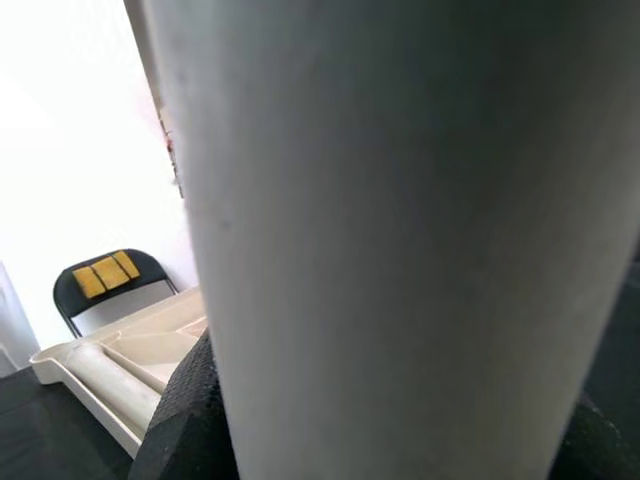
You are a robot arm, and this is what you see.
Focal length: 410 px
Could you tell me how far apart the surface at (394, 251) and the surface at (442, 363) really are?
Around 1.7 cm
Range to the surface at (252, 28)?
Around 4.2 cm
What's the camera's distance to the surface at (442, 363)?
Around 5.0 cm
